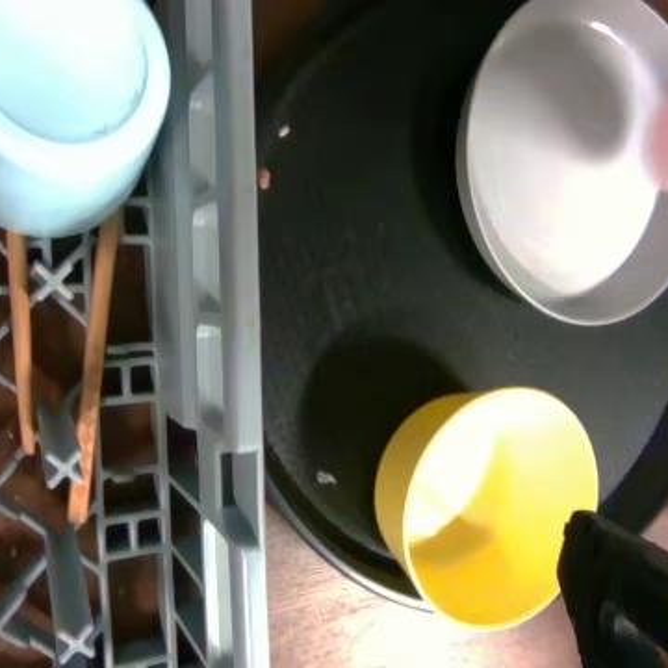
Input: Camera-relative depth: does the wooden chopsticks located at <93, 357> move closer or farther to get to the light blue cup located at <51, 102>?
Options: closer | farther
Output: closer
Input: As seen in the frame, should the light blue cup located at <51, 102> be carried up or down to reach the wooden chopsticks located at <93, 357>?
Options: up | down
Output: down
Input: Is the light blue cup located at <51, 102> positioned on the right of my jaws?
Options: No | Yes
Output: No
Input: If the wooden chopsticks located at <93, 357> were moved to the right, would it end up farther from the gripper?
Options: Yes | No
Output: No
